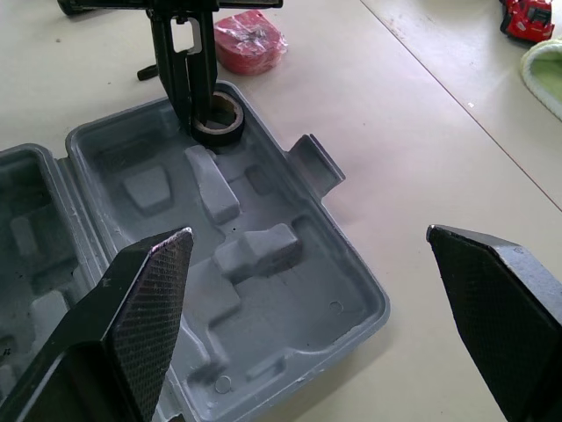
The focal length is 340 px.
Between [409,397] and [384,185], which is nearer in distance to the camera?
[409,397]

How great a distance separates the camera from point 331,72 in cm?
29.7

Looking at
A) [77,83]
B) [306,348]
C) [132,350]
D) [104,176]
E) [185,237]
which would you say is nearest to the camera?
[132,350]

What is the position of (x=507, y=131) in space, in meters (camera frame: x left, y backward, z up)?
(-0.194, -0.294, 0.070)

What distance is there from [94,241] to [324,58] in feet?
0.781

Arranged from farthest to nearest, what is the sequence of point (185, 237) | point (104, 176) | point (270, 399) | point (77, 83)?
point (77, 83)
point (104, 176)
point (270, 399)
point (185, 237)

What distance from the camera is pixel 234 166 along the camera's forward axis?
0.760 ft

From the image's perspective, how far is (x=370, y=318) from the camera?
188mm

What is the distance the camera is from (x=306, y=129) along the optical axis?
262 mm

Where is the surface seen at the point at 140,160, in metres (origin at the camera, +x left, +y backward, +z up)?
(0.096, -0.229, 0.035)

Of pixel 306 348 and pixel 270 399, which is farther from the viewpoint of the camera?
pixel 306 348

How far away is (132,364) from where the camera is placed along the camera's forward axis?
2.45 inches

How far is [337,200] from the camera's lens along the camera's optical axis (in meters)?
0.236

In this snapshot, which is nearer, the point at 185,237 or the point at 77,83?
the point at 185,237

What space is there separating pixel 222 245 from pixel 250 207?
0.031 metres

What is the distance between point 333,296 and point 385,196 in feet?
0.277

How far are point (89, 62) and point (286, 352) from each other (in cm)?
26.0

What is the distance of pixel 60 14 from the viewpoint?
0.289 m

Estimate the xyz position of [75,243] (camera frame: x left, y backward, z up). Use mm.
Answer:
(111, -183, -17)

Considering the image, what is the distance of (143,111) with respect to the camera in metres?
0.228

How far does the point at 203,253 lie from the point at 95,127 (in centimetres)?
10.8

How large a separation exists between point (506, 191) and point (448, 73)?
5.07 inches

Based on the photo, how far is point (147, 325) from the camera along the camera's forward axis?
0.069m
